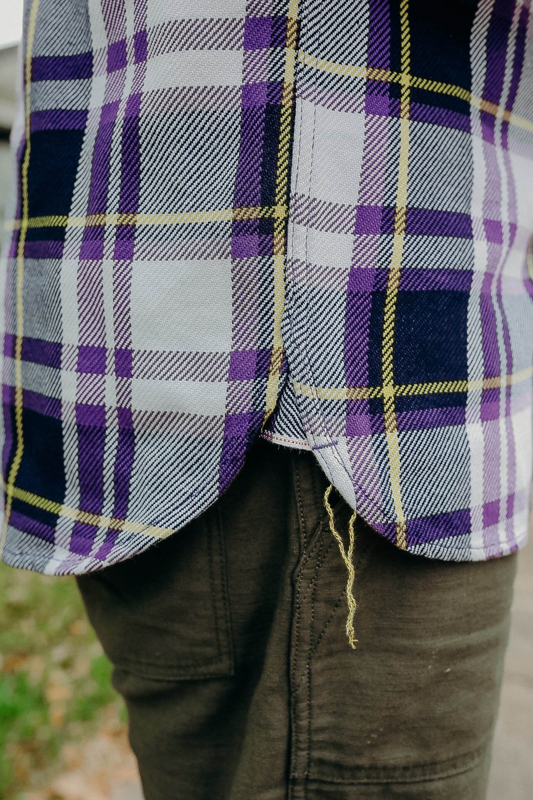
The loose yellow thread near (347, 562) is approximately 0.004m in width.
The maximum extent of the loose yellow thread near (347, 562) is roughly 0.095m.
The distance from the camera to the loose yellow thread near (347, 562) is 0.455m.
